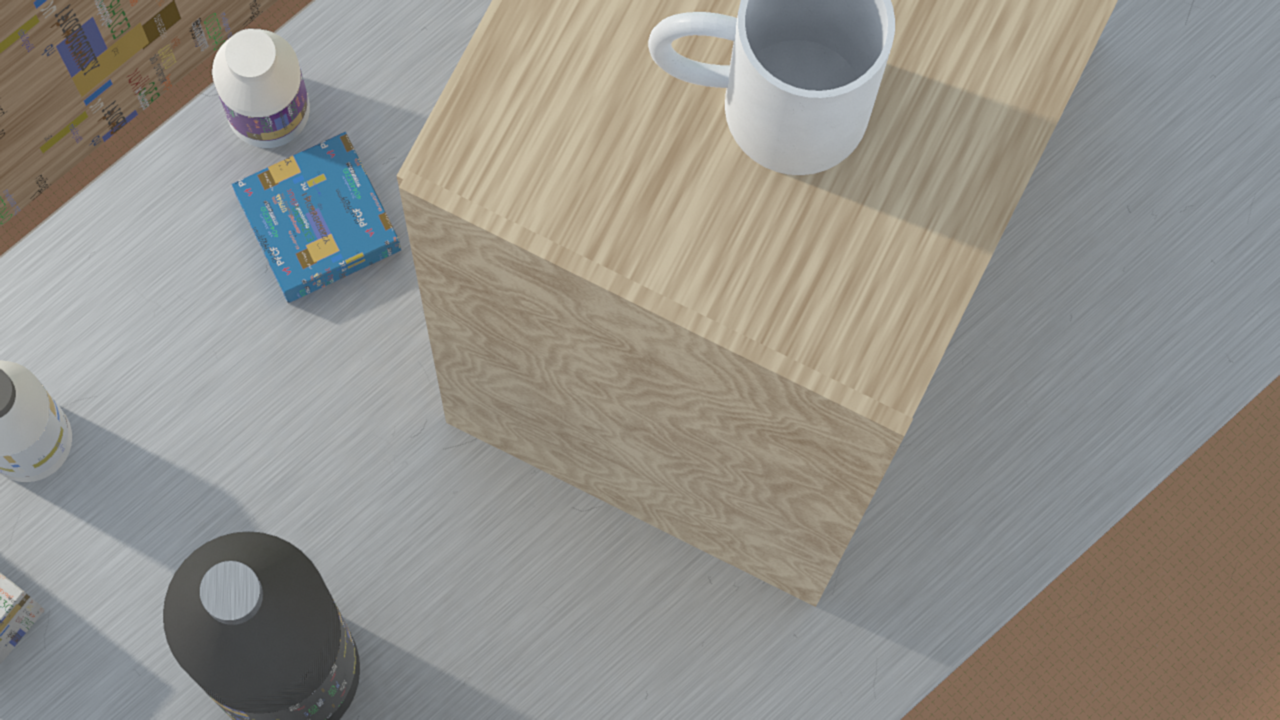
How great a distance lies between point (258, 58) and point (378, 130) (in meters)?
0.125

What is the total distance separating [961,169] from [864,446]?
5.33 inches

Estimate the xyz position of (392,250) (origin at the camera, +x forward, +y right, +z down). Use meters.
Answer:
(1.877, -0.153, -0.068)

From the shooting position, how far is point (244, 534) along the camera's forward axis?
1605 mm

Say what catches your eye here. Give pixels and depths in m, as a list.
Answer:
- mug (797, 59): 1.379 m
- box (317, 217): 1.863 m

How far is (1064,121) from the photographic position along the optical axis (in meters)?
1.915

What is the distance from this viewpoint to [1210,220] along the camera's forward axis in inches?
74.89

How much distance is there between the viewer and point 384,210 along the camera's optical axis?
73.43 inches

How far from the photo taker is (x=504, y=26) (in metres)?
1.384

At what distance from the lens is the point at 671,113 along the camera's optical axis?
1376 mm

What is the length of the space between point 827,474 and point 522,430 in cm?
32.1

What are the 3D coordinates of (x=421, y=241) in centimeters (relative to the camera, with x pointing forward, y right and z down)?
(144.3, -10.4, -5.6)

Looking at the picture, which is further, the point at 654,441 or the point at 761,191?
the point at 654,441

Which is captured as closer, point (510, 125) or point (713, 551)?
point (510, 125)

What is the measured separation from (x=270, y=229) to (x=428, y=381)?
135mm

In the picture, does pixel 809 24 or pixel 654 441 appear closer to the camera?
pixel 809 24

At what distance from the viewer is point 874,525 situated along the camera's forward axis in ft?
6.081

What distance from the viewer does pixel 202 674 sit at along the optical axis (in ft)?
5.195
